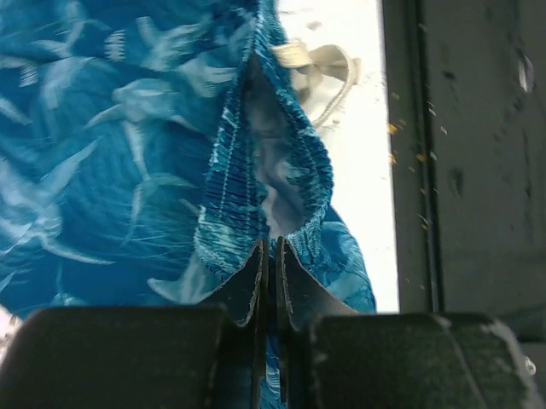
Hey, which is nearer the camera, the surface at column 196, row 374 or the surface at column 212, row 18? the surface at column 196, row 374
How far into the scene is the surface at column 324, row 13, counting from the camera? roughly 24.2 cm
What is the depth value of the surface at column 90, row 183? roughly 23.7 cm
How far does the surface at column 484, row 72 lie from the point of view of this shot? roughly 22.7 cm
